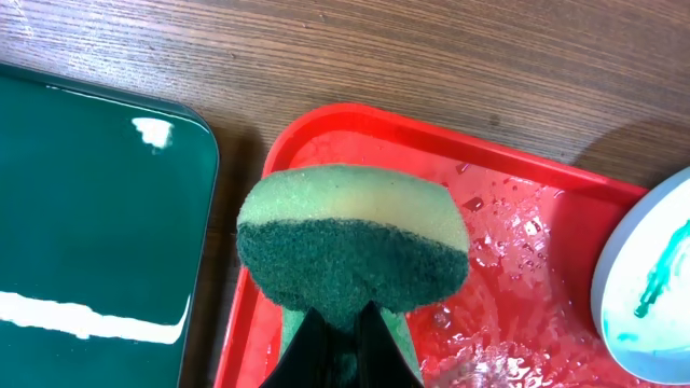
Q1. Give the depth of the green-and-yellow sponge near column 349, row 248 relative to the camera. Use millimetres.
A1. 80 mm.

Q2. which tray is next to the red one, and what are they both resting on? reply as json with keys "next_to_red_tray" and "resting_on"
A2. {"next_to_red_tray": "dark green tray", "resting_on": "brown wood-grain surface"}

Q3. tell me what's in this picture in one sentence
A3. a dark gripper is holding a two-tone green sponge over a wet red tray, with a dark green tray on the left and a pale plate with a teal smear on the right, all on a brown wood-grain surface.

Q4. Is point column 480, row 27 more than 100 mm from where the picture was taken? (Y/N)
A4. Y.

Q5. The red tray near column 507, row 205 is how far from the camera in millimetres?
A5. 238 mm.

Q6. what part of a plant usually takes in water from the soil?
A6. the roots

